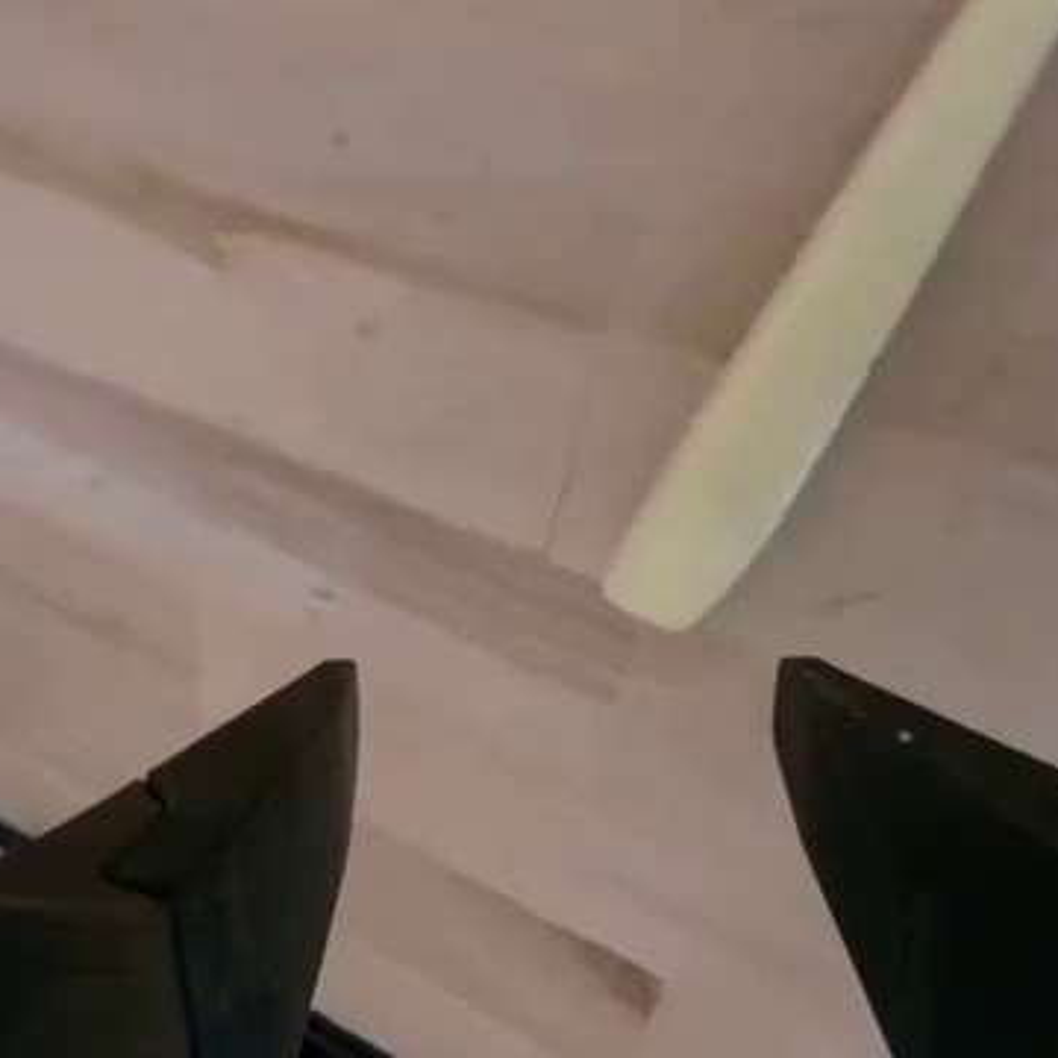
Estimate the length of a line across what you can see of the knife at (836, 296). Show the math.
Actual size ≈ 1.6 cm
Opposite edges: (792, 269), (892, 331)
Size in the image = √((892 − 792)² + (331 − 269)²) = 118 px
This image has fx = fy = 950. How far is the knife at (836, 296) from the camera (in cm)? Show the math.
Depth = focal length × actual size ÷ size in the image = 950 × 1.6 ÷ 118 = 12.9 cm
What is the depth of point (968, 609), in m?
0.149
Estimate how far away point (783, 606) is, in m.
0.163
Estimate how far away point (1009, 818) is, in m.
0.068
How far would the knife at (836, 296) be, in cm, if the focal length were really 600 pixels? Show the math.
Depth = focal length × actual size ÷ size in the image = 600 × 1.6 ÷ 118 = 8.1 cm
